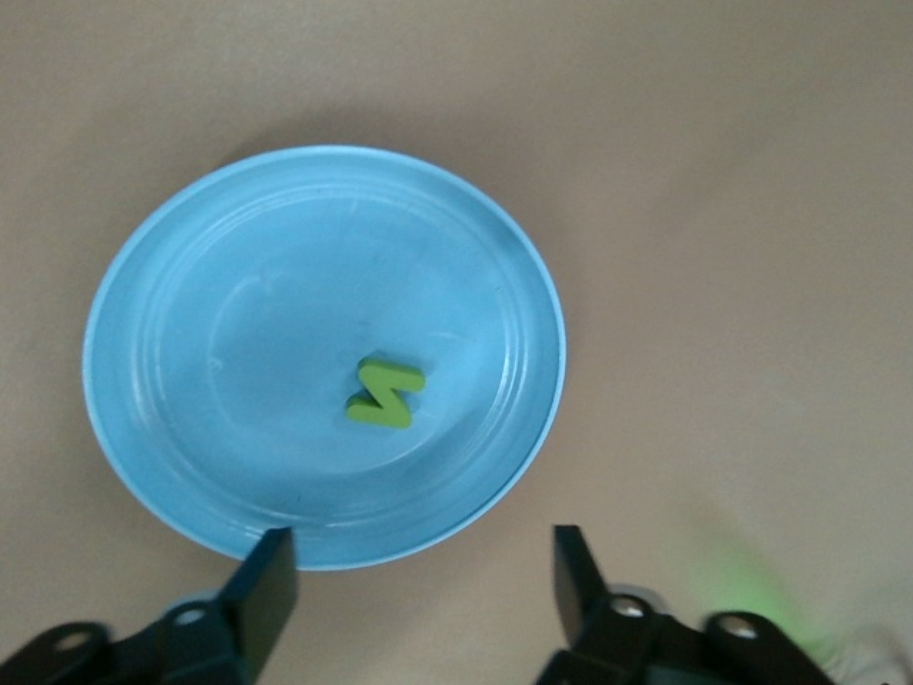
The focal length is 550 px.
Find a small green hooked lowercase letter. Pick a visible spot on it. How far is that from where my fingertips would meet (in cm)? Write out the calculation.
Where the fingertips would meet: pixel (423, 545), depth: about 16.4 cm
Small green hooked lowercase letter: pixel (385, 407), depth: about 25.4 cm
Ahead = object depth - fingertip depth = 25.4 - 16.4 = 9.0 cm
Right of the fingertips: about -2.3 cm
Down from the fingertips: about -3.1 cm
Total distance = sqrt(ahead^2 + right^2 + down^2) = sqrt(9.0^2 + (-2.3)^2 + (-3.1)^2) = 9.8 cm
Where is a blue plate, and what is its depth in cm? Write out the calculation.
Location: (305, 263)
Opposite edges: (90, 315), (558, 396)
Size in the image = sqrt((558 - 90)^2 + (396 - 315)^2) = 475 px
Real size: about 19.3 cm
Depth = focal length * real size / size in the image = 550 * 19.3 / 475 = 22.3 cm
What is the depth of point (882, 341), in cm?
33.1
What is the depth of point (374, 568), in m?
0.31
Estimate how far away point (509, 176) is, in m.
0.24
